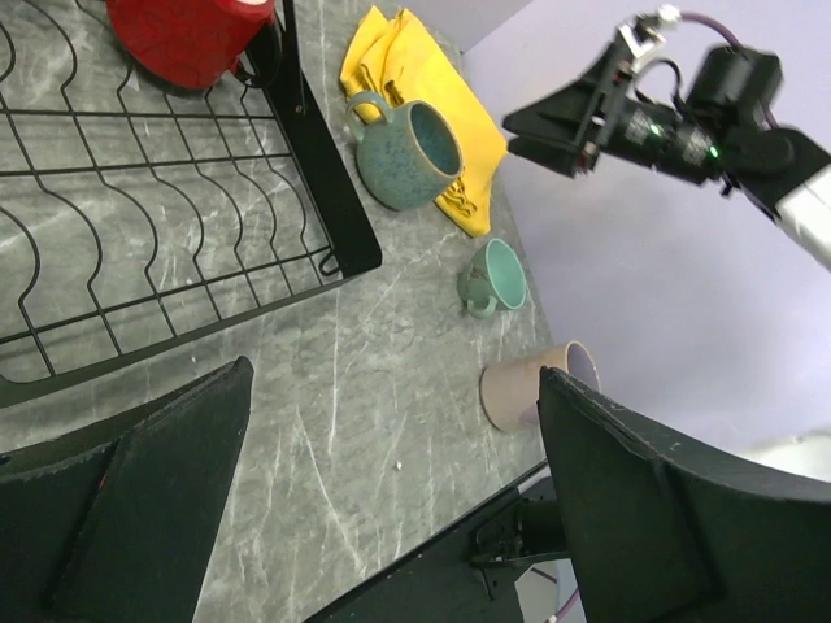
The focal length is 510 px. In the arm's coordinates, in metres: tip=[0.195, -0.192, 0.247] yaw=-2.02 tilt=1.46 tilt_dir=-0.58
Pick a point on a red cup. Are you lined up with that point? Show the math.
Red cup: at (188, 42)
Spot straight below the gripper: (88, 478)
Offset right in the picture ≈ -0.046 m, after correcting for the viewing angle (in raw pixels, the point is right of the landing spot)
Offset up in the picture ≈ 0.278 m
Picture right, in the arm's axes = (cos(yaw), sin(yaw)) = (cos(-2.02), sin(-2.02)) = (-0.434, -0.901)
Picture up, in the arm's axes = (-sin(yaw), cos(yaw)) = (0.901, -0.434)
Move = offset right * picture right + offset up * picture up = -0.046 * (-0.434, -0.901) + 0.278 * (0.901, -0.434) = (0.270, -0.079) m
Goal = tip + move = (0.195, -0.192) + (0.270, -0.079) = (0.465, -0.271) m
Length of the move = sqrt(0.270^2 + (-0.079)^2) = 0.281 m
Lined up (within 0.02 m)? 0.281 >= 0.02, so no
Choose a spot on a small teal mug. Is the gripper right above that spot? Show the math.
Small teal mug: at (408, 149)
Spot straight below the gripper: (88, 478)
Offset right in the picture ≈ 0.166 m
Offset up in the picture ≈ 0.339 m
Picture right, in the arm's axes = (cos(yaw), sin(yaw)) = (cos(-2.02), sin(-2.02)) = (-0.434, -0.901)
Picture up, in the arm's axes = (-sin(yaw), cos(yaw)) = (0.901, -0.434)
Move = offset right * picture right + offset up * picture up = 0.166 * (-0.434, -0.901) + 0.339 * (0.901, -0.434) = (0.233, -0.297) m
Goal = tip + move = (0.195, -0.192) + (0.233, -0.297) = (0.428, -0.489) m
Length of the move = sqrt(0.233^2 + (-0.297)^2) = 0.377 m
Lined up (within 0.02 m)? 0.377 >= 0.02, so no
